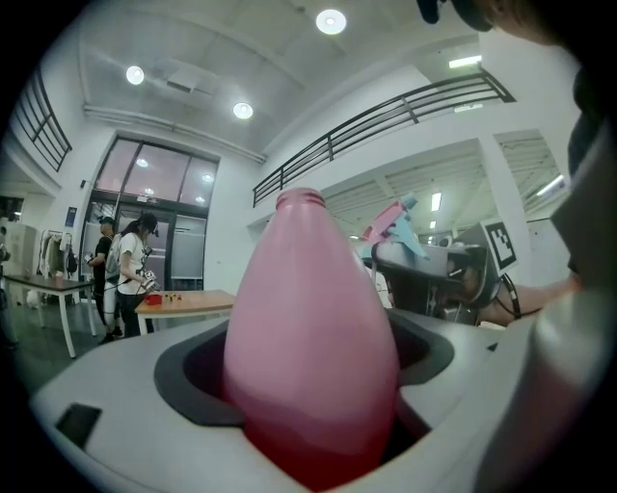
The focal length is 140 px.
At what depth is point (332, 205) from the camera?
9.727 feet

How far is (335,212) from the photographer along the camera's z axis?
331.0 cm

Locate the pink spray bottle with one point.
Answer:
[310,337]
